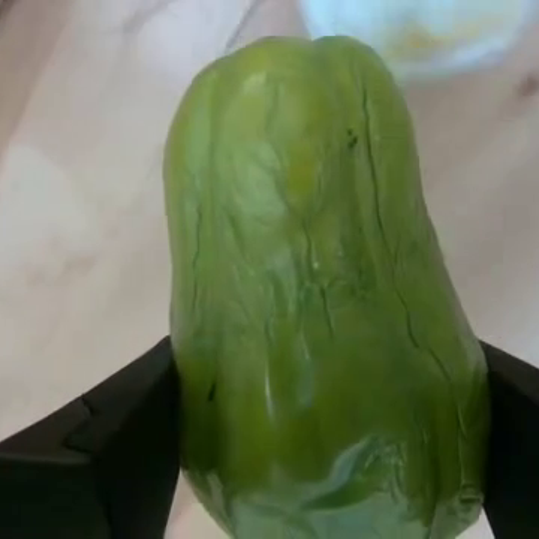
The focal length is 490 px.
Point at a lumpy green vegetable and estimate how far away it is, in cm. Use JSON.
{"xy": [331, 364], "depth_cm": 7.2}
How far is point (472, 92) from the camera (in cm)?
14.0
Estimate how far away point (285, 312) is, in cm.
7.4
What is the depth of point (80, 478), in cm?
5.7
